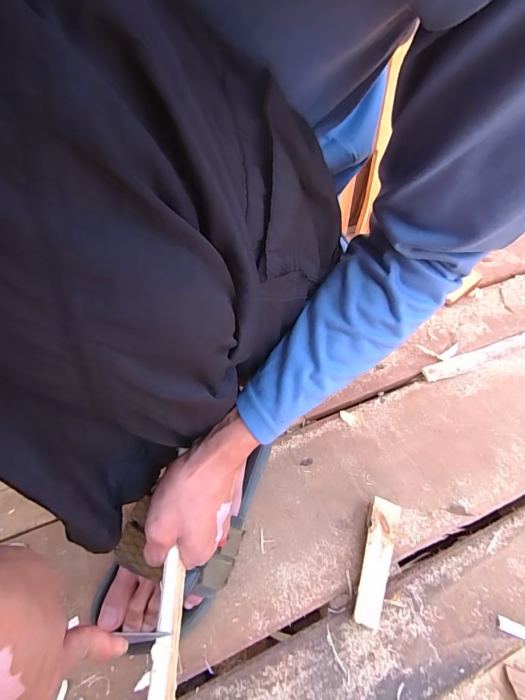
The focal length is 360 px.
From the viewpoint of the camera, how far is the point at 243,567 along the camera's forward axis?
383mm

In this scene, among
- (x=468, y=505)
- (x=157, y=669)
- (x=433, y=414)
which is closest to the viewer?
(x=157, y=669)

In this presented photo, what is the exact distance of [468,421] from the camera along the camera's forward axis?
491 millimetres

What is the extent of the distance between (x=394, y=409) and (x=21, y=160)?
1.659 ft

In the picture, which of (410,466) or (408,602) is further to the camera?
(410,466)

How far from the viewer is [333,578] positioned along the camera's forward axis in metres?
0.379

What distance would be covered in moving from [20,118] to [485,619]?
0.492 meters

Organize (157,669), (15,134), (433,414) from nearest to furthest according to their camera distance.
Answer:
(15,134) → (157,669) → (433,414)

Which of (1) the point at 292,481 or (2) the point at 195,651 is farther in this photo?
(1) the point at 292,481

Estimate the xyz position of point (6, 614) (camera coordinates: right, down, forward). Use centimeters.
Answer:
(-10.4, 10.7, 14.5)

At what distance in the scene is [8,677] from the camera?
145mm

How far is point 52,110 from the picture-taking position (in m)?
0.088

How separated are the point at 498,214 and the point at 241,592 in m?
0.396

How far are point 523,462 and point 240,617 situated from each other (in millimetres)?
384

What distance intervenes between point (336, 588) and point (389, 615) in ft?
0.177

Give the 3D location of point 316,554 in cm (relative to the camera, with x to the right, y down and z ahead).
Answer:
(5.9, 22.3, 39.2)

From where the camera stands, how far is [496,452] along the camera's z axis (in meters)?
0.463

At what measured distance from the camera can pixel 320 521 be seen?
414 mm

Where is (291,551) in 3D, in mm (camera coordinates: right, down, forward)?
(32, 221, 393)

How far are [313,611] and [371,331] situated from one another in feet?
0.959

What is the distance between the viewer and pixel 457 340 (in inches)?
22.90

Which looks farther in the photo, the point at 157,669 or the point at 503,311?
the point at 503,311

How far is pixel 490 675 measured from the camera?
32.4 centimetres
